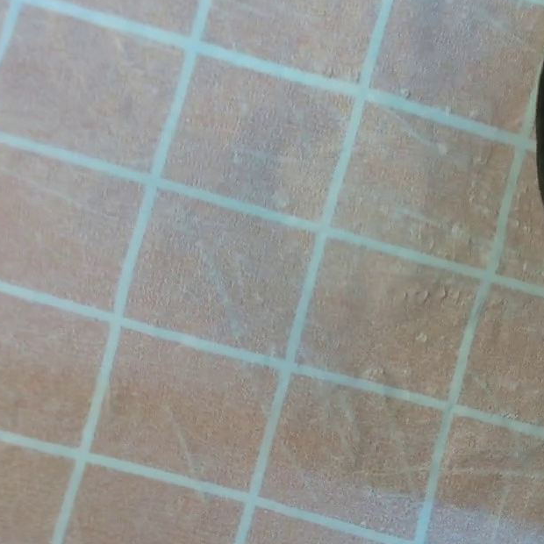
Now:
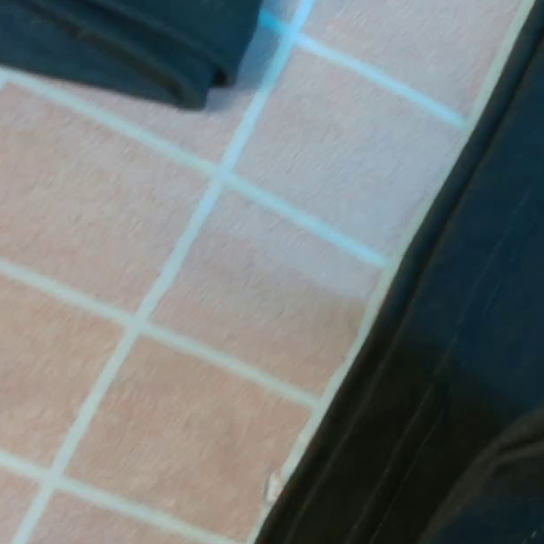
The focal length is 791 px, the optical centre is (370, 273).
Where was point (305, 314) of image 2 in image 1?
out of view
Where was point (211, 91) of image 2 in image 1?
out of view
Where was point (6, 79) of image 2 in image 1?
out of view
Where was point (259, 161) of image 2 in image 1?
out of view
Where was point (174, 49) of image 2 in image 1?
out of view
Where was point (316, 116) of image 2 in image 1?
out of view
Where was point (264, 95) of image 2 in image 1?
out of view
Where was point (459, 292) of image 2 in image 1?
out of view
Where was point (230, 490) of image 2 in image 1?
out of view
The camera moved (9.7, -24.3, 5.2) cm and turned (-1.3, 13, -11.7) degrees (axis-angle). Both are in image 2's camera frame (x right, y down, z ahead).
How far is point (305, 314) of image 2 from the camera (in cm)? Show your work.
Same point in image 1: out of view, so can't triangulate
Depth ~ 18.5 cm
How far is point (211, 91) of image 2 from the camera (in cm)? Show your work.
Same point in image 1: out of view, so can't triangulate
Depth ~ 17.4 cm
